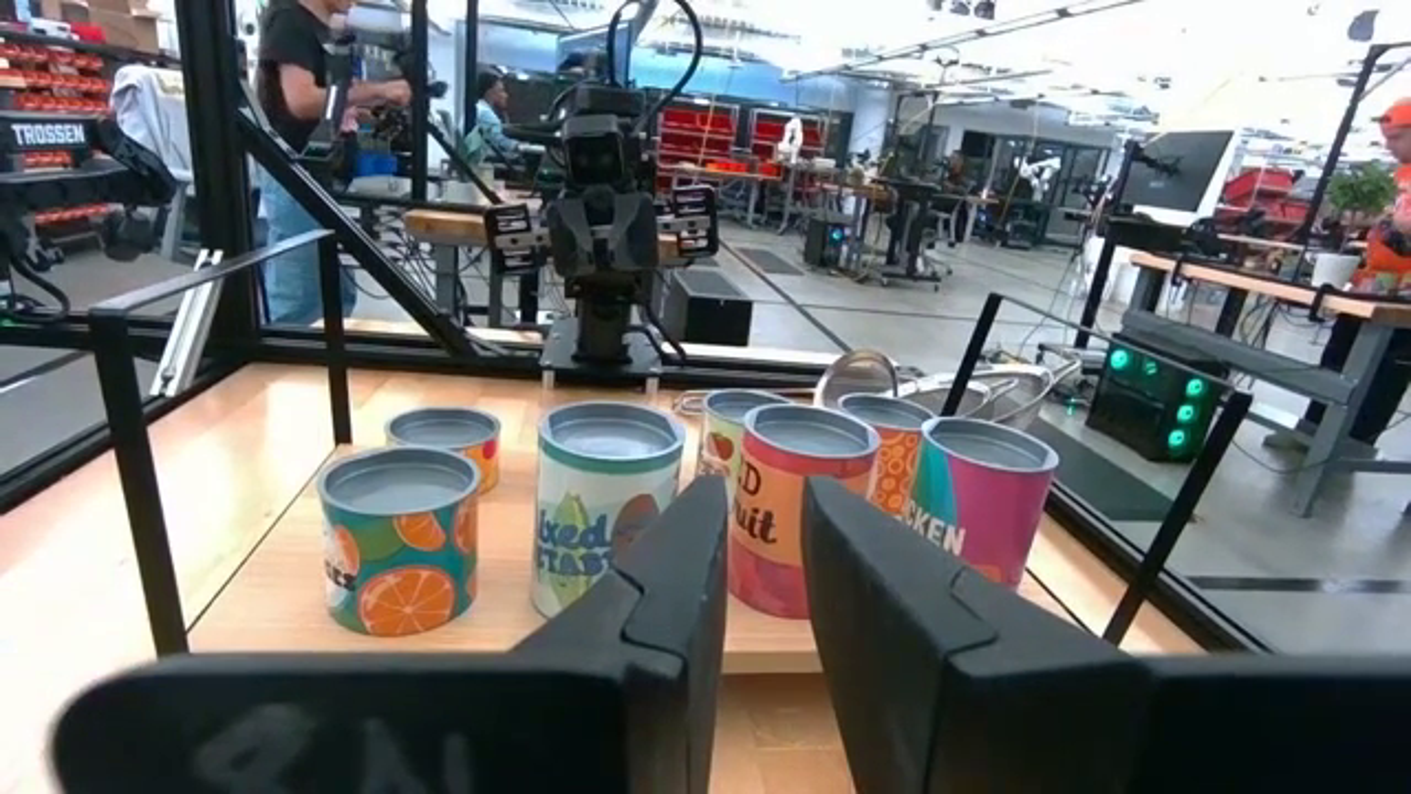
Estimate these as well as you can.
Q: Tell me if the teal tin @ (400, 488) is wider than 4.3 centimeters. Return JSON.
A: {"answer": true}
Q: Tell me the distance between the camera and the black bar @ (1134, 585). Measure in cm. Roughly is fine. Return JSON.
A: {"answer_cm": 33}
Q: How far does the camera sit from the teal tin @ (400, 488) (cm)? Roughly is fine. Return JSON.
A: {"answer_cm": 31}
